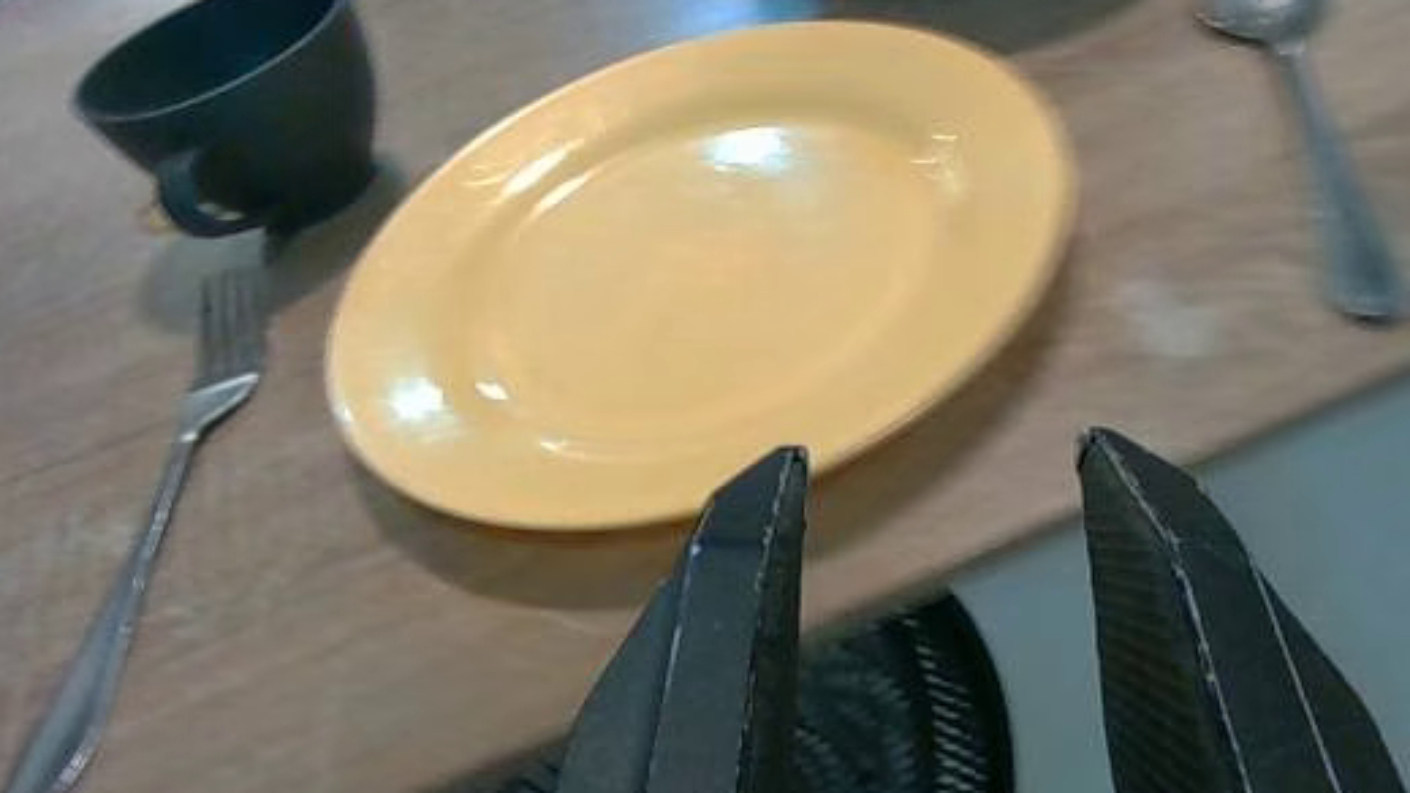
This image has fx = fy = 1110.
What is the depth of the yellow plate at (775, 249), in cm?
28.9
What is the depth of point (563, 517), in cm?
23.6
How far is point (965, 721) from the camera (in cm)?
51.0
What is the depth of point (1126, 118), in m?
0.321
